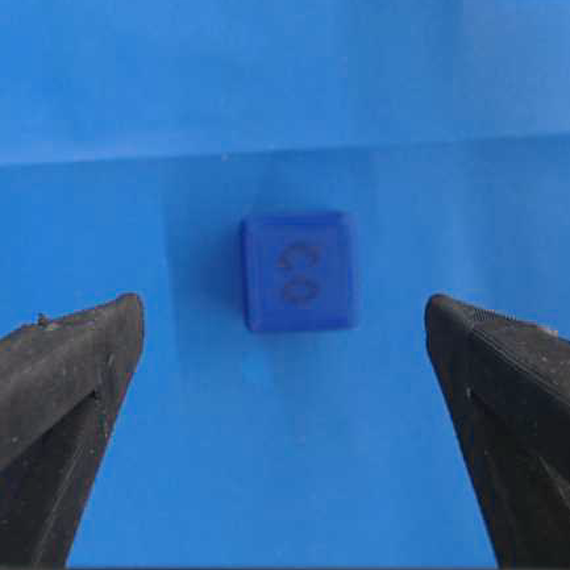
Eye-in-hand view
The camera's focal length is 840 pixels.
Question: the blue block at pixel 300,271 how wide
Answer: Roughly 38 mm

Question: I want to know how far the blue block at pixel 300,271 is from the camera.
Answer: Roughly 285 mm

Question: please estimate depth for the table at pixel 62,78
Answer: Roughly 319 mm

Question: Distance from the table at pixel 62,78 to the blue block at pixel 300,271?
Answer: Roughly 121 mm

